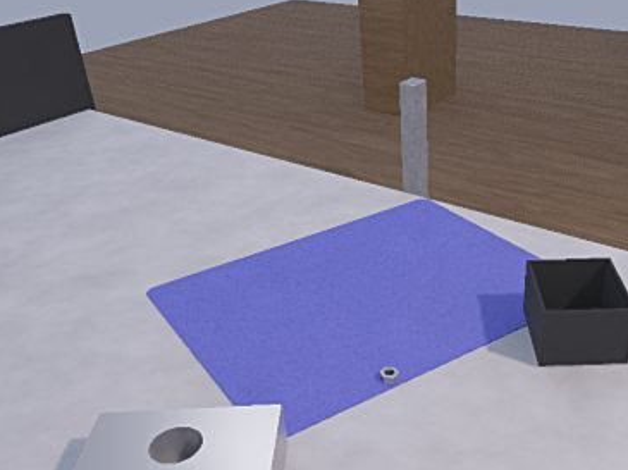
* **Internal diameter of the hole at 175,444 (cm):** 3.4
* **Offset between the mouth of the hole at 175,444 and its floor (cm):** 2.5
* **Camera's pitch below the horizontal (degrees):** 26
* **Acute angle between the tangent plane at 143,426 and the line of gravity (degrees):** 90
